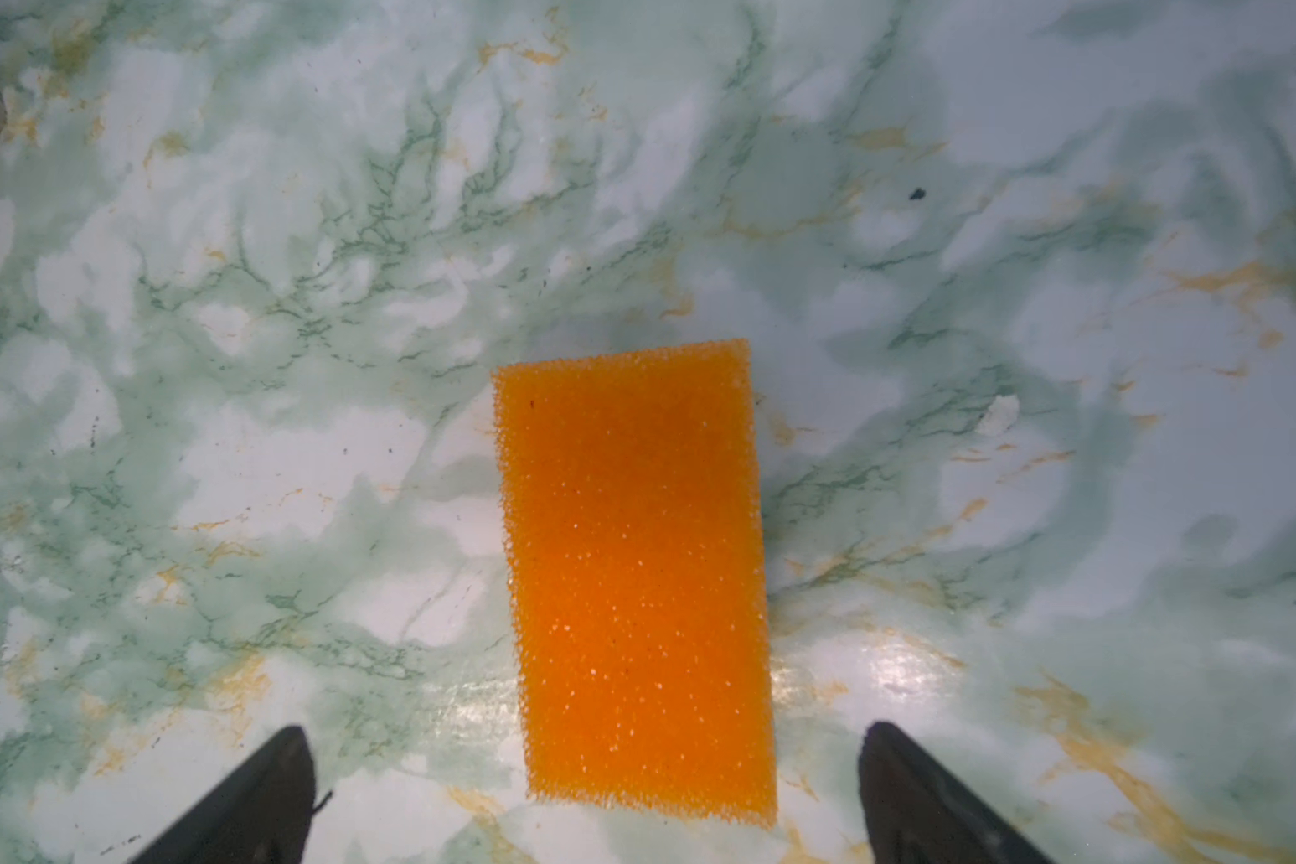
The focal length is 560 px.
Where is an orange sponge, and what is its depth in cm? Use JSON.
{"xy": [636, 582], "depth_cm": 14.6}
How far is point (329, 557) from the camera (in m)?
0.20
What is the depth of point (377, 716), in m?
0.20
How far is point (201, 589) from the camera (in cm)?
21.4
